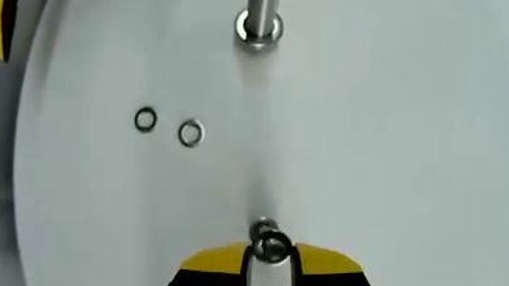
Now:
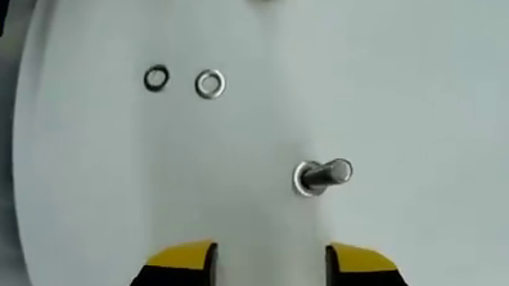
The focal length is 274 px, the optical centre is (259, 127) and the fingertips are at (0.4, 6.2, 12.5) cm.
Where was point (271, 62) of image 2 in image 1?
[250, 120]
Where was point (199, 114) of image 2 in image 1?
[180, 160]
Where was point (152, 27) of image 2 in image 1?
[148, 67]
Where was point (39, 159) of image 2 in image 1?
[38, 175]
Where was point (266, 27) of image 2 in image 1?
[252, 82]
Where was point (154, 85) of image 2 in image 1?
[143, 126]
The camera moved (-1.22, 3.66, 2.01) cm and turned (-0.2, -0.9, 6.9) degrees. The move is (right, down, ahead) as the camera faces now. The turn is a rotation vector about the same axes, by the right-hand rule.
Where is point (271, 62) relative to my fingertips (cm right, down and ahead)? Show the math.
Same point in image 1: (250, 120)
Lens distortion: small
Without the rotation = (250, 120) rotated by (0.2, 0.9, -6.9) degrees = (253, 120)
Shift in y = 120 - 62 = 58 px
Pixels from centre = 120 - 127 = -7 px
Depth = (focal length * move down - pixels from centre * move ahead) / shift = (274 * 3.66 - (-7) * 2.01) / 58 = (1002.84 - (-14.07)) / 58 = 1016.91 / 58 = 17.5 cm
Right of the camera = (x - centre x) * depth / focal length = (271 - 259) * 17.5 / 274 = 0.8 cm
Down from the camera = (y - centre y) * depth / focal length = (62 - 127) * 17.5 / 274 = -4.2 cm
Offset = (right, down, depth) - fingertips = (0.8, -4.2, 17.5) - (0.4, 6.2, 12.5) = (0.4, -10.4, 5.0) cm
Would closing now pinch that exact spot? no
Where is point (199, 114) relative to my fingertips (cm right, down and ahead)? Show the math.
Same point in image 1: (180, 160)
Lens distortion: small
Without the rotation = (180, 160) rotated by (0.2, 0.9, -6.9) degrees = (189, 168)
Shift in y = 168 - 114 = 54 px
Pixels from centre = 168 - 127 = 41 px
Depth = (focal length * move down - pixels from centre * move ahead) / shift = (274 * 3.66 - 41 * 2.01) / 54 = (1002.84 - 82.41) / 54 = 920.43 / 54 = 17.0 cm
Right of the camera = (x - centre x) * depth / focal length = (199 - 259) * 17.0 / 274 = -3.7 cm
Down from the camera = (y - centre y) * depth / focal length = (114 - 127) * 17.0 / 274 = -0.8 cm
Offset = (right, down, depth) - fingertips = (-3.7, -0.8, 17.0) - (0.4, 6.2, 12.5) = (-4.1, -7.0, 4.5) cm
Would closing now pinch that exact spot? no
